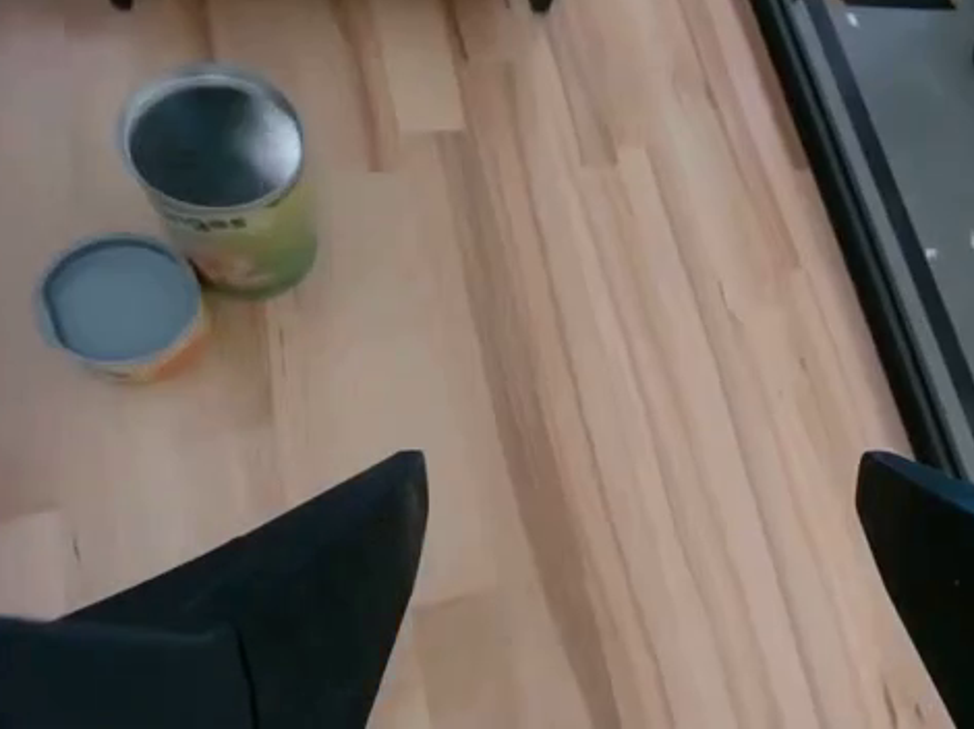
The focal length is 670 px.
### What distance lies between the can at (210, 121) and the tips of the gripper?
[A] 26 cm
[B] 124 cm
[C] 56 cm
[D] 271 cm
A

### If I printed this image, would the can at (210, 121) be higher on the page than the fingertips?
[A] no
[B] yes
B

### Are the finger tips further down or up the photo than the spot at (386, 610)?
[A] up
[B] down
A

